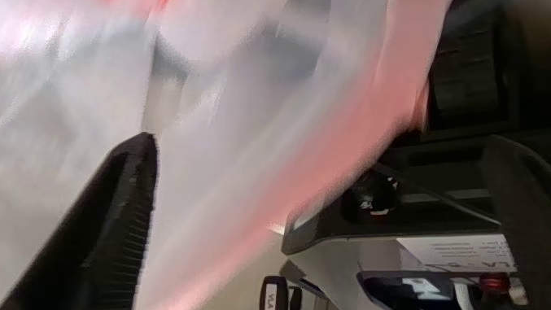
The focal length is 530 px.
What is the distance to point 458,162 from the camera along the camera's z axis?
1.357 feet

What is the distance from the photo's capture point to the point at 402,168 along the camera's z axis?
42.7cm

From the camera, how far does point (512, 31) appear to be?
1.633 feet

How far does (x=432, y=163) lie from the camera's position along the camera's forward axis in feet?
1.384

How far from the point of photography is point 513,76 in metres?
0.484
